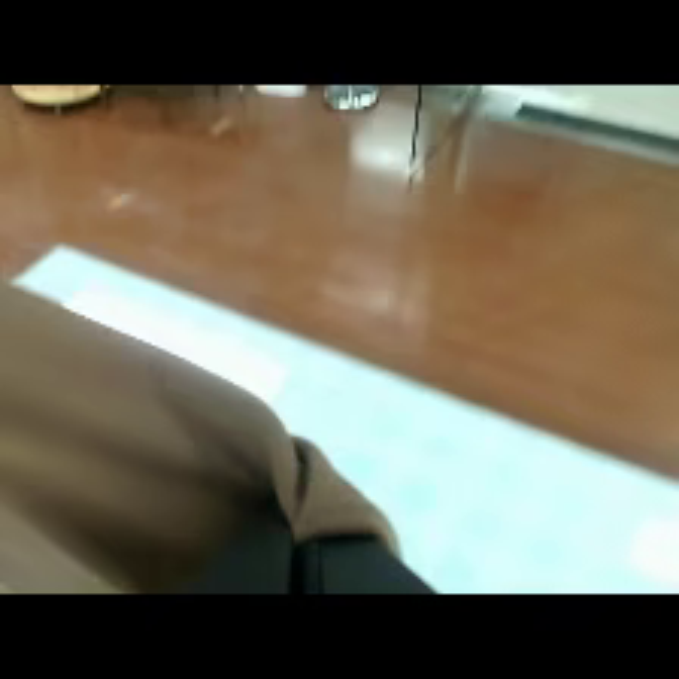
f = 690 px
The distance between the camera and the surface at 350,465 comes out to 83.0 centimetres.
